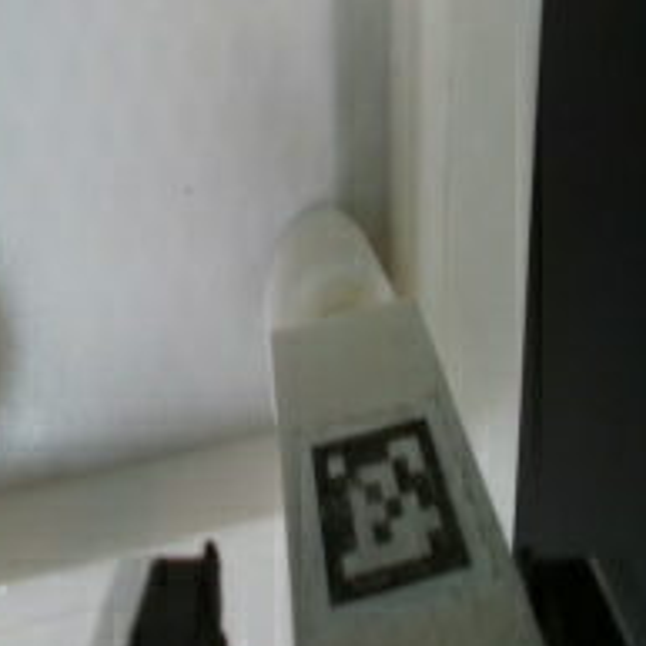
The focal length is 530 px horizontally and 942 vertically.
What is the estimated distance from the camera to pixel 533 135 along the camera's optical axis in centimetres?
11.9

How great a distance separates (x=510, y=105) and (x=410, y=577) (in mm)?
70

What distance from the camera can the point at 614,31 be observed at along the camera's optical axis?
14.6cm

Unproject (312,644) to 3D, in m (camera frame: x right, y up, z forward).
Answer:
(-0.001, -0.024, 0.072)

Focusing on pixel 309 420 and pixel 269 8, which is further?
pixel 269 8

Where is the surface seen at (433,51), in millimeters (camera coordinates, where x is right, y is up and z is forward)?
(23, 32, 112)

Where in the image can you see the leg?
[373,446]

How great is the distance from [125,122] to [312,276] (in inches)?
2.02

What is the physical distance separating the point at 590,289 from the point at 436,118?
77 mm

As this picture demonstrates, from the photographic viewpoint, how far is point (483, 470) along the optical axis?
0.134 meters

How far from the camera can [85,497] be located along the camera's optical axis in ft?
0.450

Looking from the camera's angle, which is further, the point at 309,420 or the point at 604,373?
the point at 604,373

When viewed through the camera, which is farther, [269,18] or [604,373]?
[604,373]

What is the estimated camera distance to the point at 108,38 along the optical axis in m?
0.125

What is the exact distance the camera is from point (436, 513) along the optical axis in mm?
78

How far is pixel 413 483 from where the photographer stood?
0.082m

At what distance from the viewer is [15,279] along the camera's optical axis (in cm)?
13.2

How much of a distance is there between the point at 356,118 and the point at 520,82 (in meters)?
0.041
